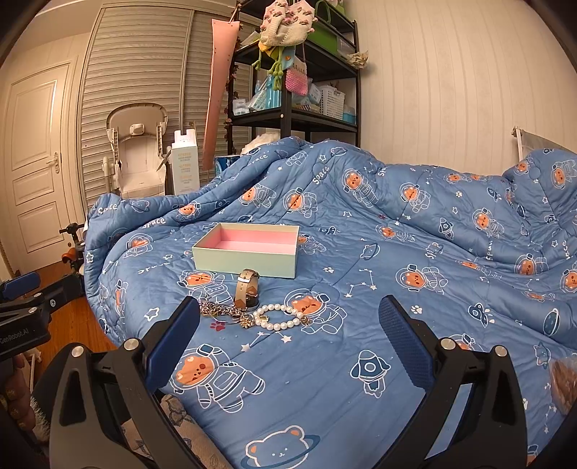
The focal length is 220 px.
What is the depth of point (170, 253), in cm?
46.2
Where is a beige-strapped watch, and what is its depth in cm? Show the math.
Location: (247, 285)
Opposite edges: (245, 308), (247, 269)
Span in pixels = sqrt((247 - 245)**2 + (308 - 269)**2) = 39 px
Actual span ~ 5.8 cm
Depth = focal length * actual span / span in pixels = 220 * 5.8 / 39 = 32.7 cm
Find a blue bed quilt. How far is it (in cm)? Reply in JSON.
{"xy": [397, 260], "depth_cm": 44.0}
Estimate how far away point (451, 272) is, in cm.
36.3
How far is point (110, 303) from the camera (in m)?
0.353
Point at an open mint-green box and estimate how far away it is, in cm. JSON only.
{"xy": [249, 258], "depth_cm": 39.2}
